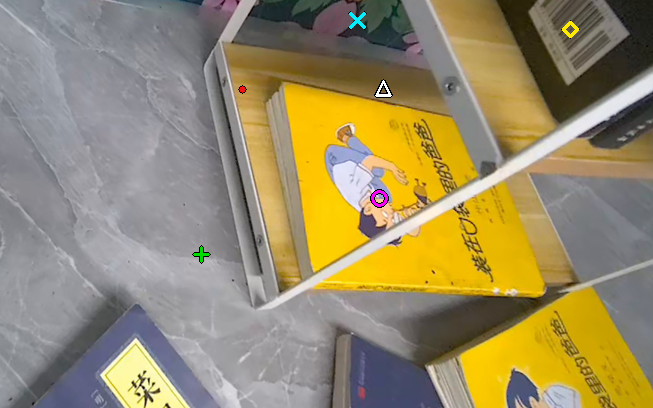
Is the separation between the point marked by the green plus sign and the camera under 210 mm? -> No
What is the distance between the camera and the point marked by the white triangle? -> ~509 mm
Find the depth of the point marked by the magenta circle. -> ~435 mm
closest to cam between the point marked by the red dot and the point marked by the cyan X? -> The point marked by the red dot
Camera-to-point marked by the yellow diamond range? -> ~262 mm
